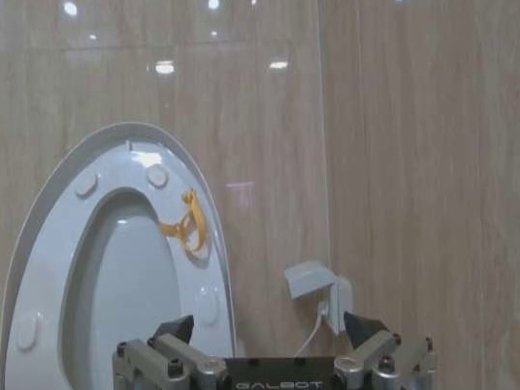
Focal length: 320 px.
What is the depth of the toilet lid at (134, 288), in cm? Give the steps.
Physical size ~ 36.4 cm
Opposite edges: (7, 287), (229, 290)
Size in pixels = sqrt((229 - 7)**2 + (290 - 287)**2) = 222 px
Depth = focal length * physical size / size in pixels = 320 * 36.4 / 222 = 52.5 cm
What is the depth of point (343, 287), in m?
0.754
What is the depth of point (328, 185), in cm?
87.5
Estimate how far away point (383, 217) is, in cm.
58.0
